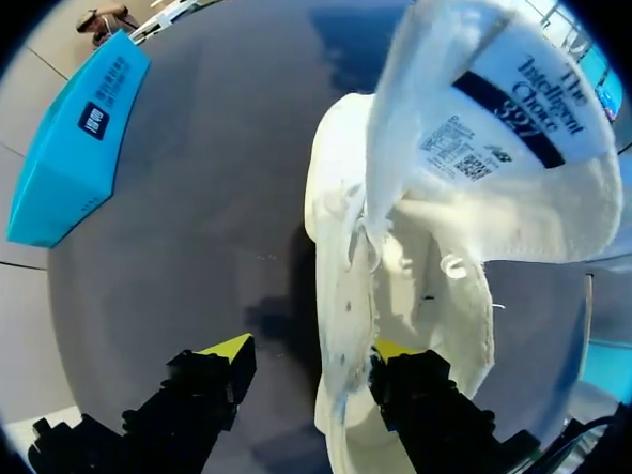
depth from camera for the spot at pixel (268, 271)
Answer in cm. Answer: 18.0
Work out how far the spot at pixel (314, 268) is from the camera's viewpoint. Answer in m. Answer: 0.179
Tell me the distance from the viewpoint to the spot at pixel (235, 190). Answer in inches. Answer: 7.7
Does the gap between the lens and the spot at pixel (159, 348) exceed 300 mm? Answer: no
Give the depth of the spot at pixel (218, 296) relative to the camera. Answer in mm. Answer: 179
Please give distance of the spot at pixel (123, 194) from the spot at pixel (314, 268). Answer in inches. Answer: 10.4
